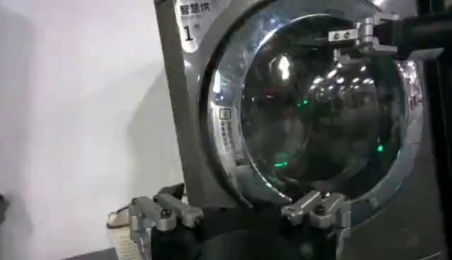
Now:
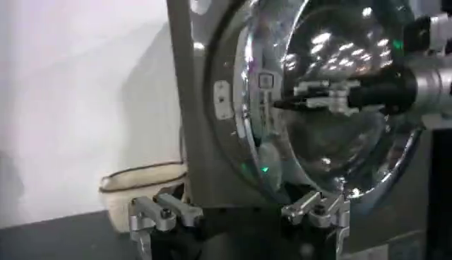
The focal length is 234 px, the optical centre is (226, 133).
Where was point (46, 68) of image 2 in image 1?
[58, 112]
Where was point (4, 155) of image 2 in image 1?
[17, 197]
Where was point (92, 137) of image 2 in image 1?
[99, 174]
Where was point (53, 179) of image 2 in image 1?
[62, 219]
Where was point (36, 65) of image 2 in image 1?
[49, 109]
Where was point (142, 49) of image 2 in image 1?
[145, 87]
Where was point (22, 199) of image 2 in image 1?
[32, 241]
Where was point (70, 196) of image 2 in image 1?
[78, 235]
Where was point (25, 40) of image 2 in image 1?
[40, 88]
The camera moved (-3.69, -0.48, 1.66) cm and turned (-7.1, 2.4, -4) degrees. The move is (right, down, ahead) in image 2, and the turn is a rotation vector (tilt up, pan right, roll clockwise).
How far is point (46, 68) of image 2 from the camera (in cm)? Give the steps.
Same point in image 1: (58, 112)
Lens distortion: small
Corrected for the turn = (58, 112) rotated by (7.1, -2.4, 4) degrees = (42, 68)
Parallax in x = 42 - 46 = -4 px, too small to triangulate
Depth by eye ≈ 110.2 cm
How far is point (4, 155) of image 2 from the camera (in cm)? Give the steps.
Same point in image 1: (17, 197)
Lens distortion: small
Corrected for the turn = (17, 197) rotated by (7.1, -2.4, 4) degrees = (1, 153)
Parallax in x = 1 - 4 = -3 px, too small to triangulate
Depth by eye ≈ 109.3 cm
